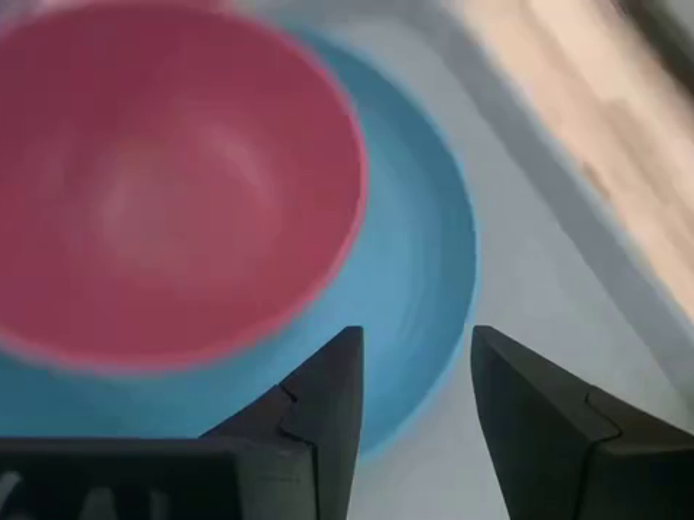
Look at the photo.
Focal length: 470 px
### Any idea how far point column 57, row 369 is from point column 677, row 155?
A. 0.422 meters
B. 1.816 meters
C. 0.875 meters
A

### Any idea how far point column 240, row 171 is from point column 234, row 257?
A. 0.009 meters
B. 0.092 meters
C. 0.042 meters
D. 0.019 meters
C

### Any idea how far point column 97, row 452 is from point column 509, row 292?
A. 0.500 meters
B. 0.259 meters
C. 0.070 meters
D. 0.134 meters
B

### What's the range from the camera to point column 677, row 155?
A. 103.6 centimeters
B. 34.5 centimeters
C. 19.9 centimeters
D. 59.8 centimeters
B

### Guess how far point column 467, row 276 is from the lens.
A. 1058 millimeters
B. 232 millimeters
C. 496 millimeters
B

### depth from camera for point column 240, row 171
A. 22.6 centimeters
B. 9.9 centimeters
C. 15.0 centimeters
A

